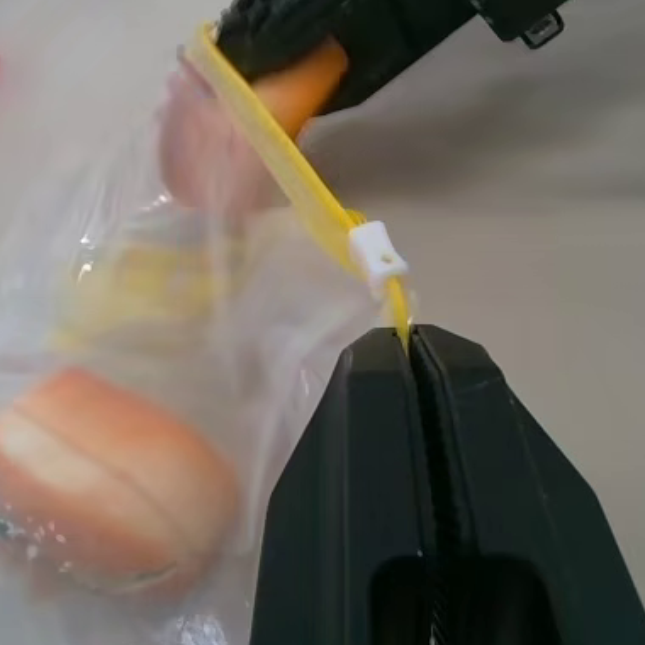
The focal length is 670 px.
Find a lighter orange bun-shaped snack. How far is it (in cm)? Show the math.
Position in the image: (114, 493)
Edges: (61, 568), (145, 401)
Span in the image = sqrt((145 - 61)**2 + (568 - 401)**2) = 187 px
True span ~ 4.5 cm
Distance = focal length * true span / span in the image = 670 * 4.5 / 187 = 16.1 cm
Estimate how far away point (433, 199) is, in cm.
19.3
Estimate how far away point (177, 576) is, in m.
0.150
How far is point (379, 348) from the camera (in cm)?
8.6
